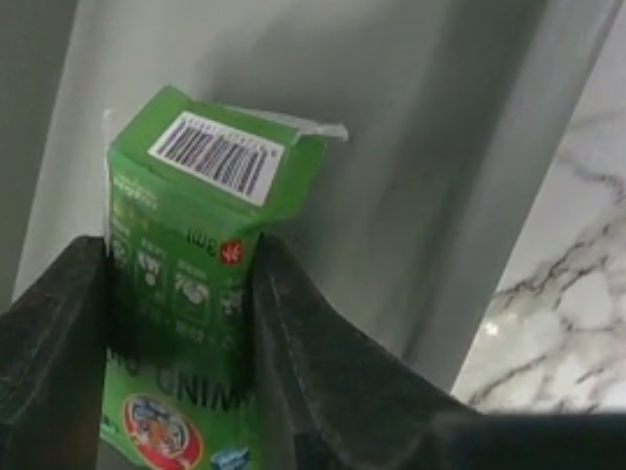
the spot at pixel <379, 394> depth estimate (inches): 3.4
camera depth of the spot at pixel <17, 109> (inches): 6.3
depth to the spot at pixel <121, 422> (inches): 5.9
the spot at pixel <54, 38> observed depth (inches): 6.5
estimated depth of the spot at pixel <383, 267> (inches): 6.8
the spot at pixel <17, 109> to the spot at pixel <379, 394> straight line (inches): 4.0
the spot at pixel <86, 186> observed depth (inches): 7.1
